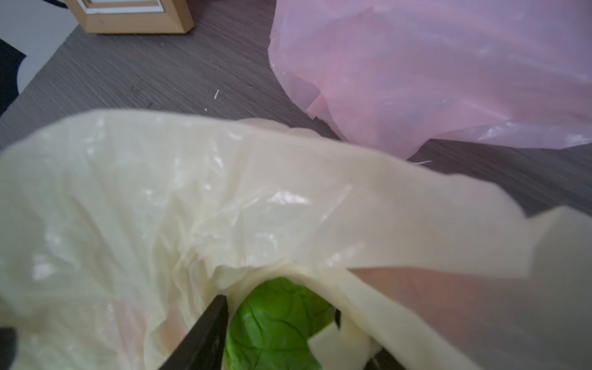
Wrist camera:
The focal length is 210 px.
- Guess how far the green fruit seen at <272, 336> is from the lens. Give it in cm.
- Approximately 8.5 centimetres
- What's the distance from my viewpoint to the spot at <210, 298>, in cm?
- Approximately 11.1 centimetres
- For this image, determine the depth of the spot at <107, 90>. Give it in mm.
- Approximately 237 millimetres
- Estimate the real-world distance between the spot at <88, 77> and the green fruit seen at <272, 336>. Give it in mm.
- Approximately 339 millimetres
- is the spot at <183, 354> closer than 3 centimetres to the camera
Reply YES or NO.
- NO
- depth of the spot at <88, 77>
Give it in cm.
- Approximately 25.0 centimetres
